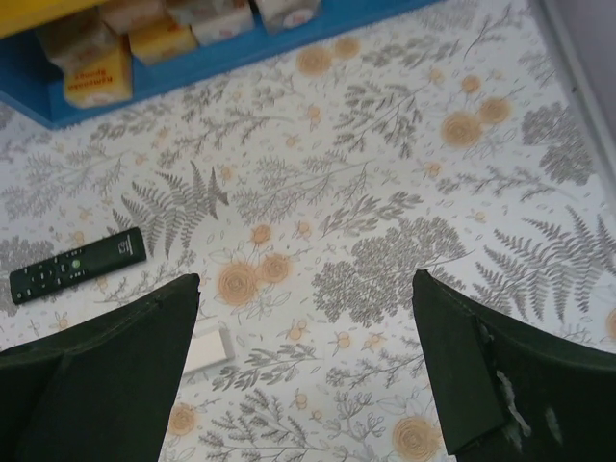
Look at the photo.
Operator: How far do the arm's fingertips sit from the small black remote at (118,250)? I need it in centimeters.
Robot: Something like 31.7 cm.
